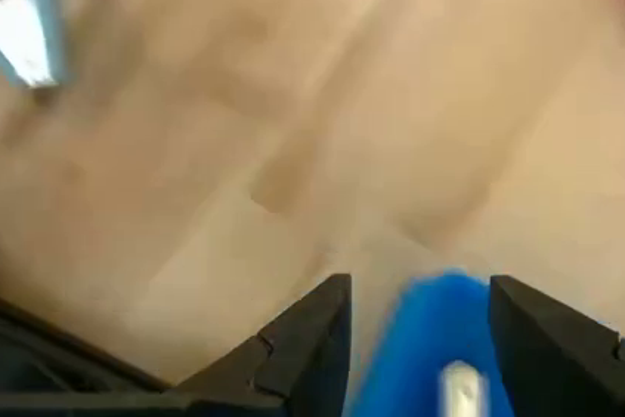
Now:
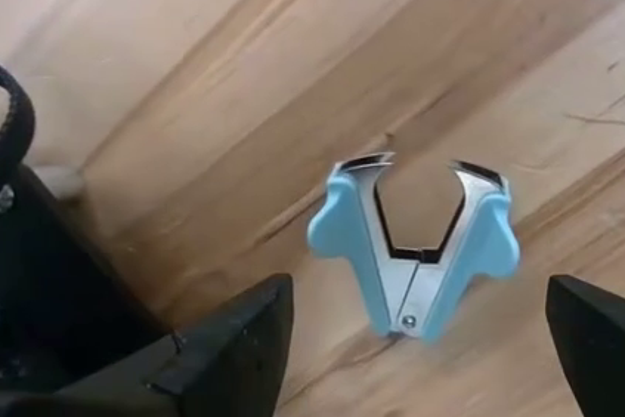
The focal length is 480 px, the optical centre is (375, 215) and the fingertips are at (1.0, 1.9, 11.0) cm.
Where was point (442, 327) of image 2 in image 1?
[65, 62]
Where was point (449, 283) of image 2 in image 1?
[47, 17]
